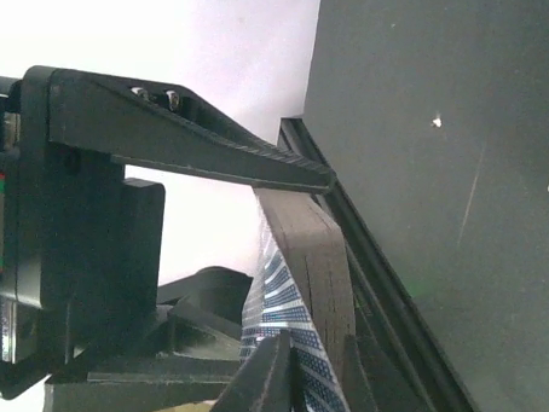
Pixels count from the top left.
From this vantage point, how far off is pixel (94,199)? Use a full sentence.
The distance between the lens and pixel (94,199) is 15.3 cm.
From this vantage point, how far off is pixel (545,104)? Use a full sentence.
The distance between the lens and pixel (545,104) is 19.0 cm.
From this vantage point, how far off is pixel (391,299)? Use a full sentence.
The distance between the lens and pixel (391,299) is 32.5 cm.
